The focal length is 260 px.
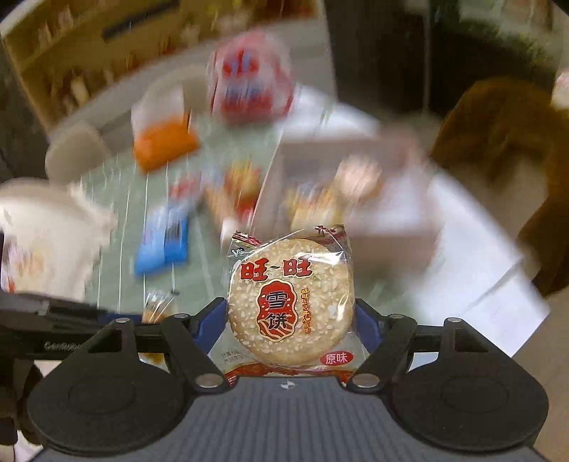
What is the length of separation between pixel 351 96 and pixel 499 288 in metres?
2.67

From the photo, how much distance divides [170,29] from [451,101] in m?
2.09

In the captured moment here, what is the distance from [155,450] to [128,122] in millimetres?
1513

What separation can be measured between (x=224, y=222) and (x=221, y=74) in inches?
15.19

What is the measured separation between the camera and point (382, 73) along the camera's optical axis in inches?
75.76

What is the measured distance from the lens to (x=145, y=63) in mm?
1109

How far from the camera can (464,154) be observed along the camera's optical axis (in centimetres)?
55.5

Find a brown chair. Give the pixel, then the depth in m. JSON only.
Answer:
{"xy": [498, 120], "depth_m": 0.434}

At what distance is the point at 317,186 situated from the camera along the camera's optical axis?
0.36 m

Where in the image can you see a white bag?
(46,227)

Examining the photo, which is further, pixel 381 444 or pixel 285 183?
pixel 285 183

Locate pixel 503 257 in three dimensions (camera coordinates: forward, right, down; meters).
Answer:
(0.243, 0.260, 0.021)

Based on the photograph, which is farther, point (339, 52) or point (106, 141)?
point (339, 52)

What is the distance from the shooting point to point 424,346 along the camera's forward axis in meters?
0.07

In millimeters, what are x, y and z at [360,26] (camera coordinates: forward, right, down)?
(1975, 737, -2171)

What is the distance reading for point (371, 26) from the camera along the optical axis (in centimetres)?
182.8

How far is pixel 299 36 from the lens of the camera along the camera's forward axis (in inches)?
43.47

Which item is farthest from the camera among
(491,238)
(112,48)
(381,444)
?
(112,48)

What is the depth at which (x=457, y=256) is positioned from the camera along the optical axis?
0.893 feet
